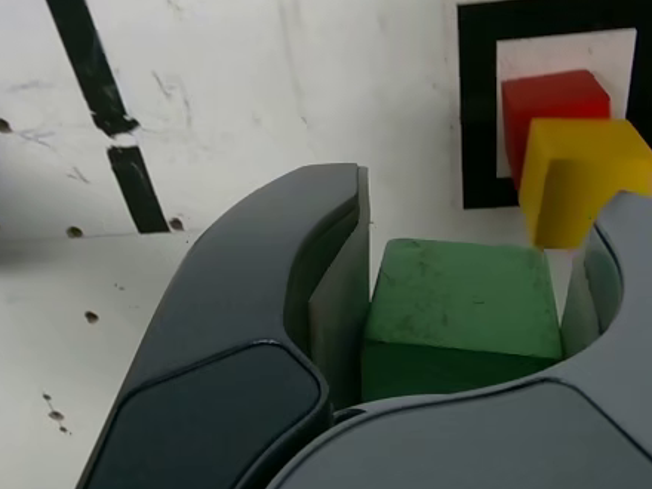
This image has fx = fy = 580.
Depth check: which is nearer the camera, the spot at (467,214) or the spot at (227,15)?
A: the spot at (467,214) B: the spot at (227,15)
B
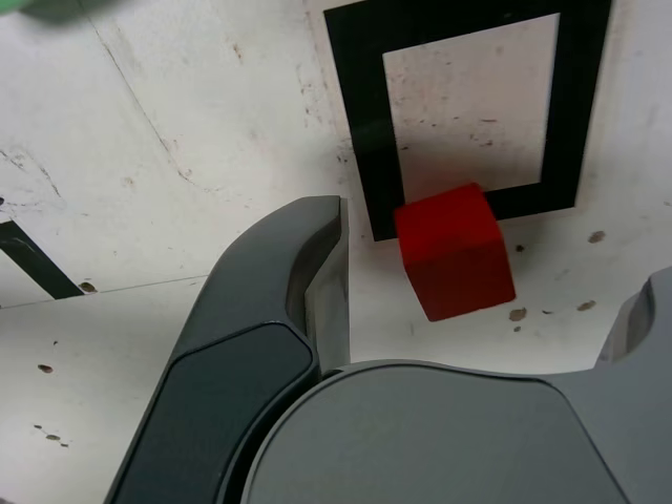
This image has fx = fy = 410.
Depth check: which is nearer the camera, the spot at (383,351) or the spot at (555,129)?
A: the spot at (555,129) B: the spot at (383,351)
A
